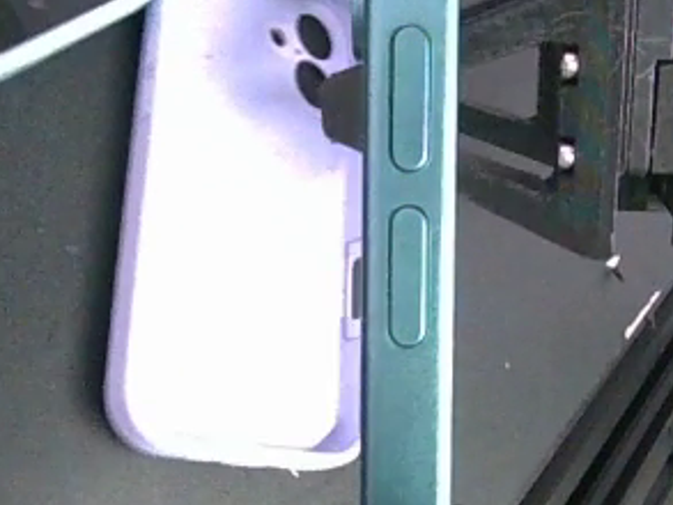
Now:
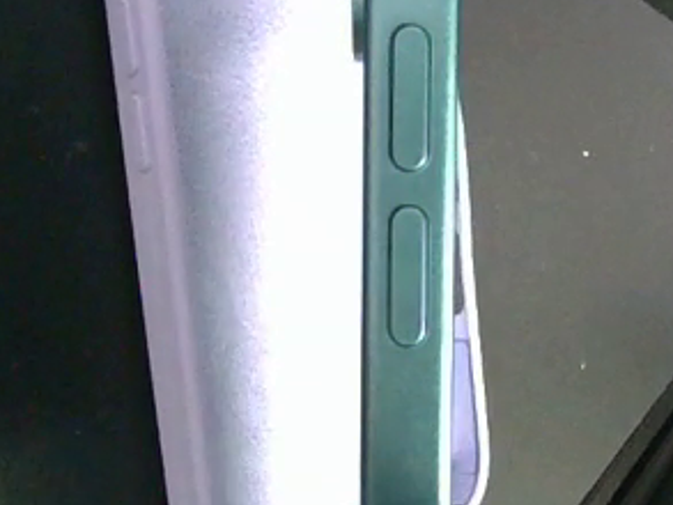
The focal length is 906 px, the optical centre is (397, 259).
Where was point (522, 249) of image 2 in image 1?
hidden
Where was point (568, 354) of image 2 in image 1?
[490, 358]
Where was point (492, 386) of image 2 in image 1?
hidden
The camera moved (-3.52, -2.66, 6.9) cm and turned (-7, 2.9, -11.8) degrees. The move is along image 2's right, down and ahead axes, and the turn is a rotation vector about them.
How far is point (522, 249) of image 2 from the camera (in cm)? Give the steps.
Same point in image 1: hidden, so can't triangulate
Depth ≈ 23.2 cm
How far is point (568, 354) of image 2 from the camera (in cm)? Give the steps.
Same point in image 1: (490, 358)
Lens distortion: small
Without the rotation = (490, 358) rotated by (7, -2.9, 11.8) degrees = (433, 260)
Disparity in x = 433 − 568 = -135 px
Pixels from centre = 433 − 397 = 36 px
Depth = (focal length × move right − pixels from centre × move ahead) / disparity = (906 × (-3.52) − 36 × 6.9) / (-135) = (-3189.12 − 248.4) / (-135) = -3437.52 / (-135) = 25.5 cm
